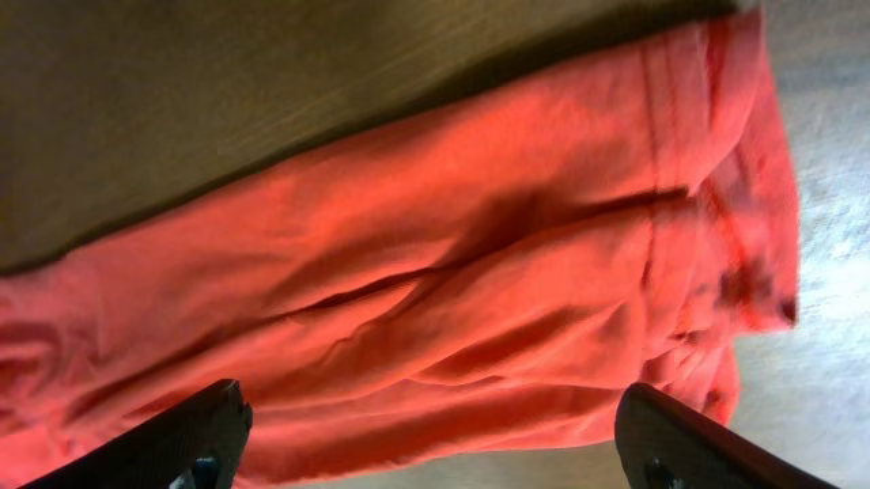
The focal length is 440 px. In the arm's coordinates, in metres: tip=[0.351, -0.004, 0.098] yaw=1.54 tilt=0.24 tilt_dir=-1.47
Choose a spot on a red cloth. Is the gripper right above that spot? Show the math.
Red cloth: pixel (521, 253)
Going straight down, the gripper lands at: (487, 229)
Offset right in the image ~ 0.014 m
Offset up in the image ~ 0.000 m
Image right, in the arm's axes = (cos(yaw), sin(yaw)) = (cos(1.54), sin(1.54)) = (0.031, 1.000)
Image up, in the arm's axes = (-sin(yaw), cos(yaw)) = (-1.000, 0.031)
Move = offset right * image right + offset up * image up = 0.014 * (0.031, 1.000) + 0.000 * (-1.000, 0.031) = (0.000, 0.014) m
Goal = tip + move = (0.351, -0.004) + (0.000, 0.014) = (0.351, 0.010) m
Length of the move = sqrt(0.000**2 + 0.014**2) = 0.014 m
Lined up (within 0.02 m)? 0.014 < 0.02, so yes
